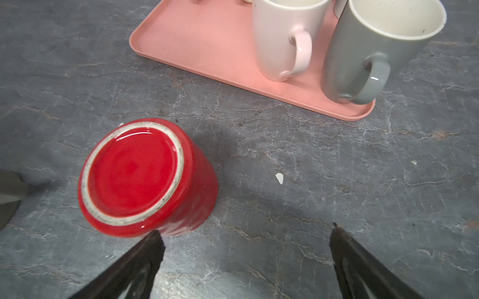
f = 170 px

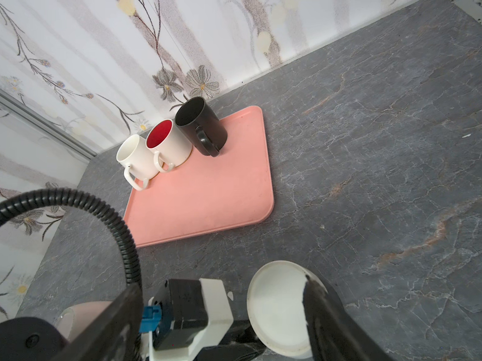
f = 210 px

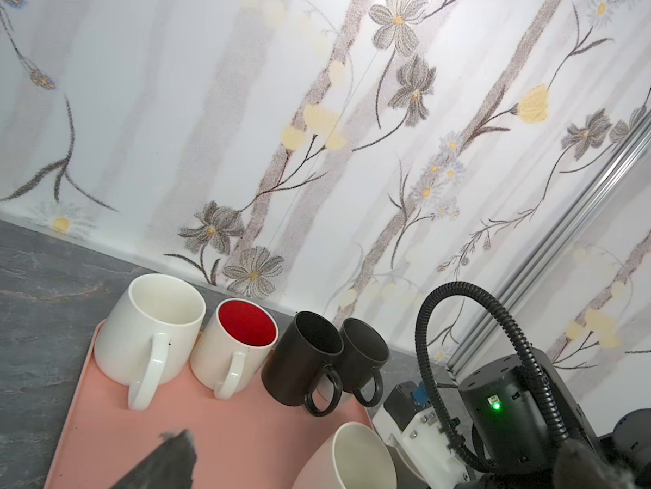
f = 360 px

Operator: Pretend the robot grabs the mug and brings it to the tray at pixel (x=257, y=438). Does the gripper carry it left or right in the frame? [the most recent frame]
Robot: Right
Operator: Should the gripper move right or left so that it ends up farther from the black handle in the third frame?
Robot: Right
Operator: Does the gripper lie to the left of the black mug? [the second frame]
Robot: No
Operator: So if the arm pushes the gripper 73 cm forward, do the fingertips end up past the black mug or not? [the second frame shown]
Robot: Yes
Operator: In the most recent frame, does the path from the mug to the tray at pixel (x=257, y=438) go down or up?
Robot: Down
